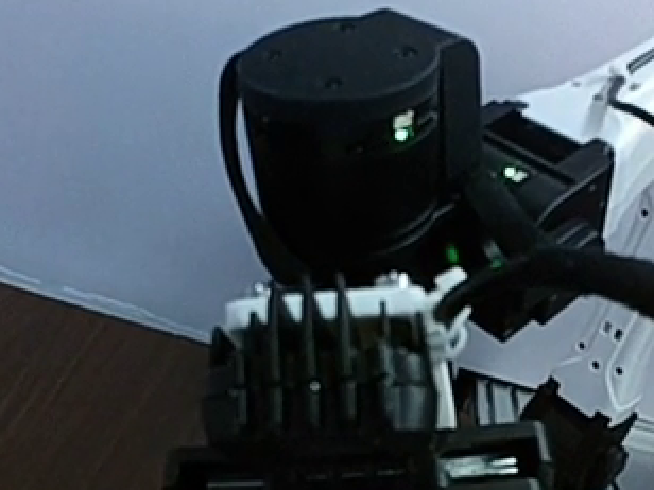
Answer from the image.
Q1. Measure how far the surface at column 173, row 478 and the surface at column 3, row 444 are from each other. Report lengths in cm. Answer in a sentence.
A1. The direct distance between the surface at column 173, row 478 and the surface at column 3, row 444 works out to 43.0 centimeters.

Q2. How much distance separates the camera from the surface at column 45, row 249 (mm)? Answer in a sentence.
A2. The surface at column 45, row 249 has a depth from the camera of 783 millimeters.

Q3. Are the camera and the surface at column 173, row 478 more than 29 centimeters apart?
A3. no

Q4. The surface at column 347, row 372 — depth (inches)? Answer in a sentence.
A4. The camera is separated from the surface at column 347, row 372 by 3.8 inches.

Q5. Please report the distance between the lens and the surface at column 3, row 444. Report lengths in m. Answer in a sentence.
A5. The estimated depth of the surface at column 3, row 444 from the camera is 0.528 meters.

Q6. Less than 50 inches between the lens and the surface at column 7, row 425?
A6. yes

